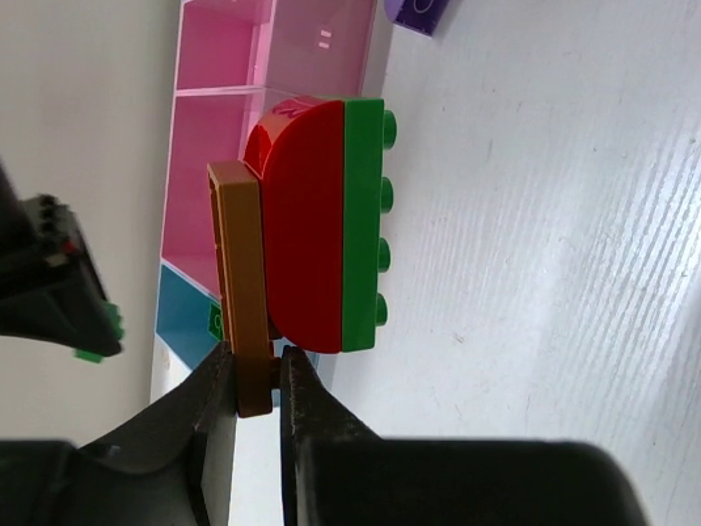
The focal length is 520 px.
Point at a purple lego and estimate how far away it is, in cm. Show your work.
Location: (416, 1)
Edge pixels: (384, 7), (446, 7)
Apparent span = 446 - 384 = 62 px
True span ≈ 3.6 cm
Depth = focal length × true span / apparent span = 520 × 3.6 / 62 = 30.2 cm
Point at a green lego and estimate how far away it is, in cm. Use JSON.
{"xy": [370, 123], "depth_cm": 10.8}
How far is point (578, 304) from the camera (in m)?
0.232
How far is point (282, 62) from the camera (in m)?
0.317
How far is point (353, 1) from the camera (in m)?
0.332
